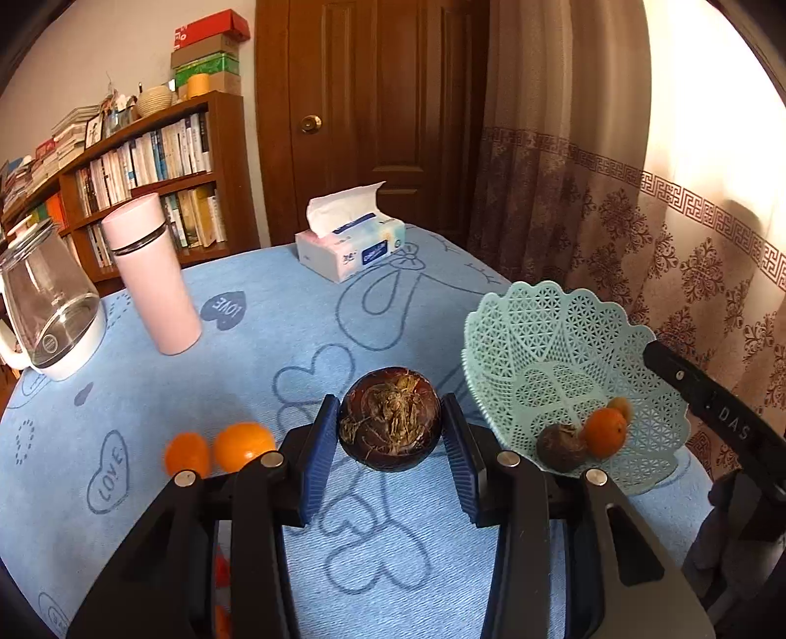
To guard the pink flask against a sideways collision with the small brownish fruit seen at (x=560, y=449), on which side of the pink flask should a bumper go, right or left? right
If you walked around to the far side and faced the camera, would the small brownish fruit seen at (x=560, y=449) be on your left or right relative to the pink flask? left
